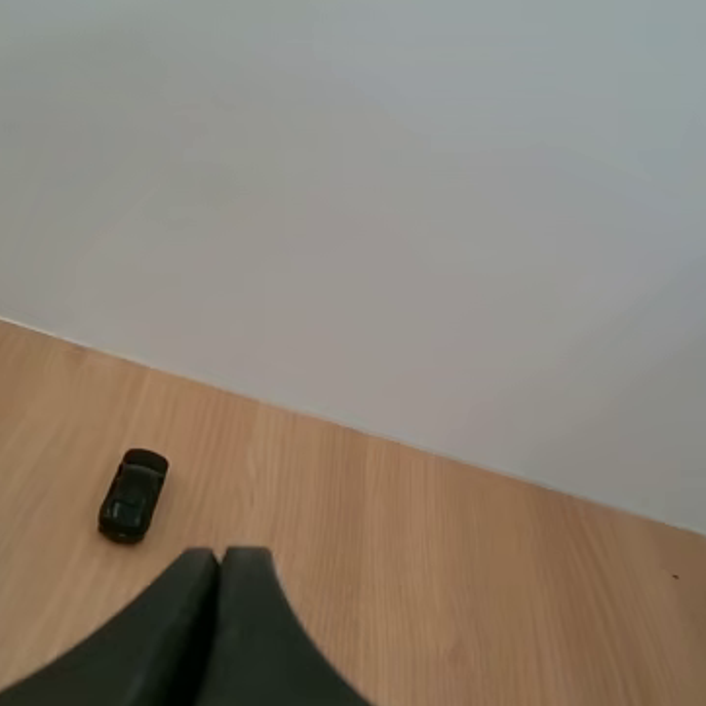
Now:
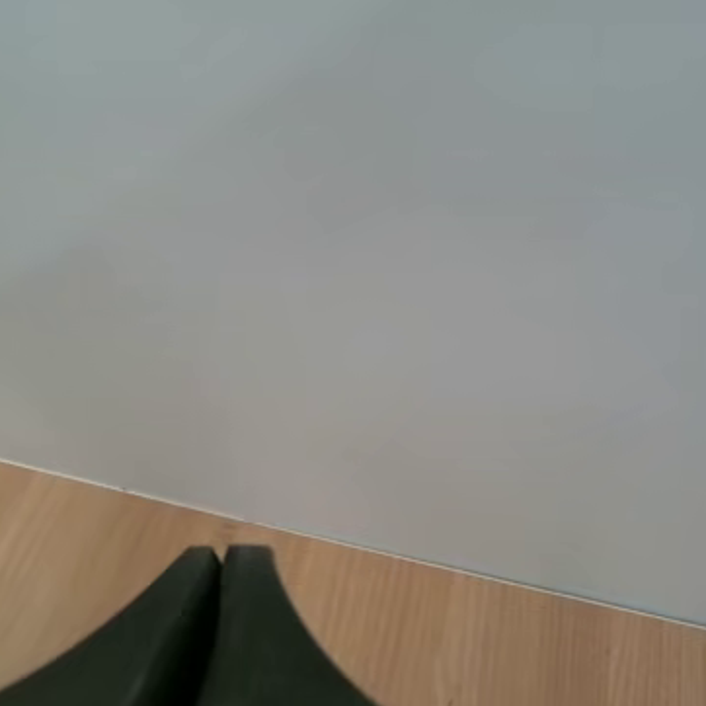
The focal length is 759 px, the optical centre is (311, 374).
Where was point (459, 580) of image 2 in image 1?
[262, 409]
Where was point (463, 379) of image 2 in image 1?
[310, 223]
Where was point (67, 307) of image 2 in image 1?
[6, 115]
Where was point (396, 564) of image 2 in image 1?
[215, 394]
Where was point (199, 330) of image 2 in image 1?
[120, 155]
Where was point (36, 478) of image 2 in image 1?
out of view
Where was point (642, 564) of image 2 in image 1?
[395, 395]
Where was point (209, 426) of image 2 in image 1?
[94, 247]
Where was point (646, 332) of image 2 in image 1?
[432, 200]
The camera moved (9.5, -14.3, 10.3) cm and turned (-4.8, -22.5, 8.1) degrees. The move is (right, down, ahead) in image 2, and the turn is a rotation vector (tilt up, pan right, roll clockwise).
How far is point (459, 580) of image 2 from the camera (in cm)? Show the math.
Match in image 1: (262, 409)
Lens distortion: small
Corrected for the turn = (262, 409) rotated by (4.8, 22.5, -8.1) degrees = (570, 330)
Shift in y = 330 - 580 = -250 px
Pixels from centre = 330 - 374 = -44 px
Depth = (focal length * move down - pixels from centre * move ahead) / shift = (759 * (-14.3) - (-44) * 10.3) / (-250) = (-10853.7 - (-453.2)) / (-250) = -10400.5 / (-250) = 41.6 cm
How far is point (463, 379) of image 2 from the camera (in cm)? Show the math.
Match in image 1: (310, 223)
Lens distortion: small
Corrected for the turn = (310, 223) rotated by (4.8, 22.5, -8.1) degrees = (597, 120)
Shift in y = 120 - 379 = -259 px
Pixels from centre = 120 - 374 = -254 px
Depth = (focal length * move down - pixels from centre * move ahead) / shift = (759 * (-14.3) - (-254) * 10.3) / (-259) = (-10853.7 - (-2616.2)) / (-259) = -8237.5 / (-259) = 31.8 cm
